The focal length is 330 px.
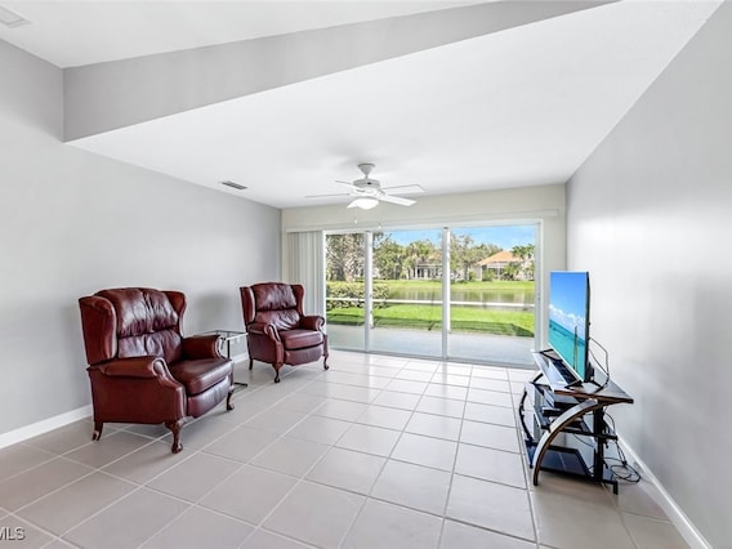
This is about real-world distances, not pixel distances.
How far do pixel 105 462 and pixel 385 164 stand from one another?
11.3 feet

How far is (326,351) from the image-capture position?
4596mm

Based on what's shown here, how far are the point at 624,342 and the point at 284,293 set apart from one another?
394 centimetres

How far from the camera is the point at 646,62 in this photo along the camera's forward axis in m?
1.90

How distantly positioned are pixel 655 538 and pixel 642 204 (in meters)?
1.87

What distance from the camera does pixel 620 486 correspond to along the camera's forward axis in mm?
2142

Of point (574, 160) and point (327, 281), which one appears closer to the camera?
point (574, 160)

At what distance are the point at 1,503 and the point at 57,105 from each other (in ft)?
9.74

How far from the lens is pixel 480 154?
329cm

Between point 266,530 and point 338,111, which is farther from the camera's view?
point 338,111

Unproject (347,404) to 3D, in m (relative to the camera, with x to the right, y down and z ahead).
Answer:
(-0.20, 1.30, 3.34)

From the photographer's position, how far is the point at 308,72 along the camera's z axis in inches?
76.3

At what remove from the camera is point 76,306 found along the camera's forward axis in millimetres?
2866

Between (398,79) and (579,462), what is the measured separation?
2723 mm

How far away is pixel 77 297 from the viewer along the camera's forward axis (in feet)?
9.47

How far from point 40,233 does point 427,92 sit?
3.21 metres

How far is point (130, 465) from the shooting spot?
7.22 feet

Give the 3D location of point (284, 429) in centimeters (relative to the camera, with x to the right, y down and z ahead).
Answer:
(-70, 131, 278)

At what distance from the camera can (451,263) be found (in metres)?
5.16

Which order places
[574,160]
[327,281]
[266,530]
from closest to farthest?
1. [266,530]
2. [574,160]
3. [327,281]

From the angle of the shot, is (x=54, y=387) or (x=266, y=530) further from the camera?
(x=54, y=387)

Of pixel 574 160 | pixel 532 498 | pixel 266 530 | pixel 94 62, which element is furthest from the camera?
pixel 574 160

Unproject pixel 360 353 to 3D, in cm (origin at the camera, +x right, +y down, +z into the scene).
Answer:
(-11, 129, 545)
